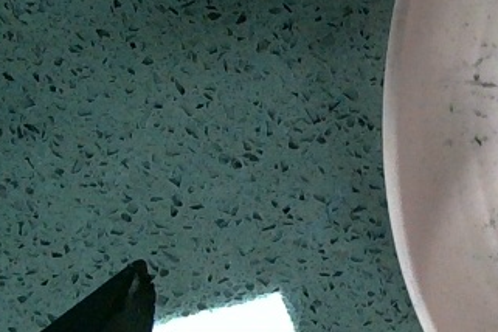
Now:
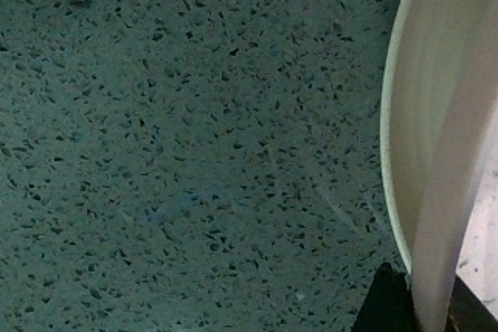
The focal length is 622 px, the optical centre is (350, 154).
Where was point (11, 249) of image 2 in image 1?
out of view
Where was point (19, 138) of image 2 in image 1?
out of view
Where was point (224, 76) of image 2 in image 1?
out of view
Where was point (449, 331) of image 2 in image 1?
on the gripper
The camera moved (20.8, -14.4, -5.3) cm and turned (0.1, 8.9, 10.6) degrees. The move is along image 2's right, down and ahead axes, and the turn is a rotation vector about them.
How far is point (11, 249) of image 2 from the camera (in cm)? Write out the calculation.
Same point in image 1: out of view, so can't triangulate
Depth ≈ 18.5 cm
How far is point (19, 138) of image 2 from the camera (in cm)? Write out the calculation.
Same point in image 1: out of view, so can't triangulate
Depth ≈ 17.8 cm
